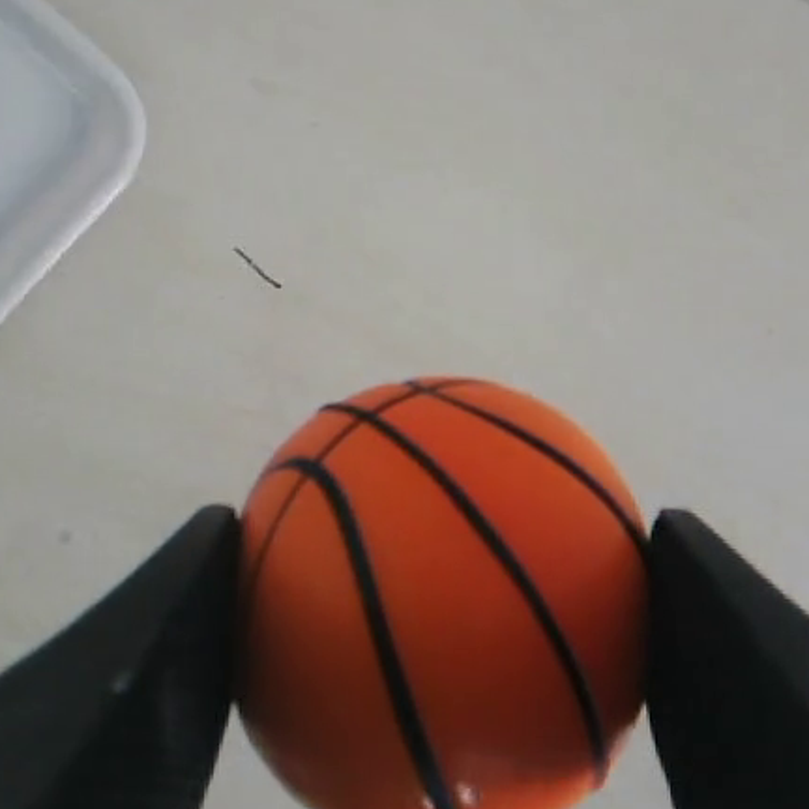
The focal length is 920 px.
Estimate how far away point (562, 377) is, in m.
0.391
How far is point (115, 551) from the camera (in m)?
0.330
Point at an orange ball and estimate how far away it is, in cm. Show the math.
Position in the image: (446, 585)
Edges: (242, 598), (647, 598)
Size in the image = 647 - 242 = 405 px
Physical size ~ 4.6 cm
Depth = focal length * physical size / size in the image = 920 * 4.6 / 405 = 10.4 cm
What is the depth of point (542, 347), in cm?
38.8
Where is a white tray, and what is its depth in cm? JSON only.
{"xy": [0, 130], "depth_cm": 32.1}
